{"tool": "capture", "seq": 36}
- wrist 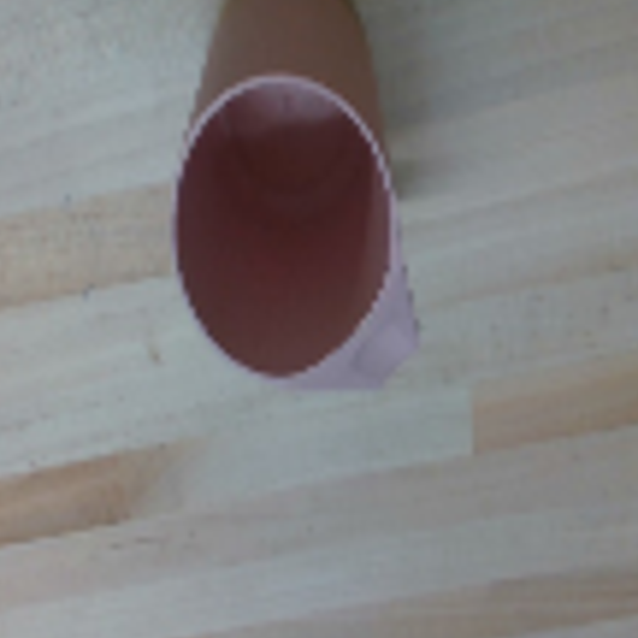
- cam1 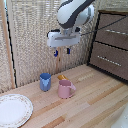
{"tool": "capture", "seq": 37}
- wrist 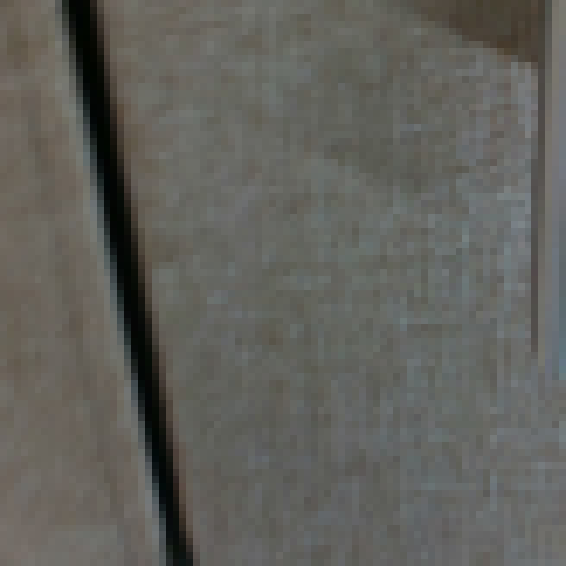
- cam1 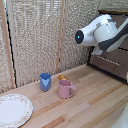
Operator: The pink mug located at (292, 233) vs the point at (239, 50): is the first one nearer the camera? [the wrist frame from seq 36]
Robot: no
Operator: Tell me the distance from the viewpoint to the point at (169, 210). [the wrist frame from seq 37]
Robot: 200 millimetres
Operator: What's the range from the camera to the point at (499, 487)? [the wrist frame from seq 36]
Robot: 401 millimetres
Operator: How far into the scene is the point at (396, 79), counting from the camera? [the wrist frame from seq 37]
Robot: 174 millimetres
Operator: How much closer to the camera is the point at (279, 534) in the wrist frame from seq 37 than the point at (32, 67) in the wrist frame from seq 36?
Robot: 76 millimetres
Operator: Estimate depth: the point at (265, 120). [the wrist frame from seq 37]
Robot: 185 millimetres
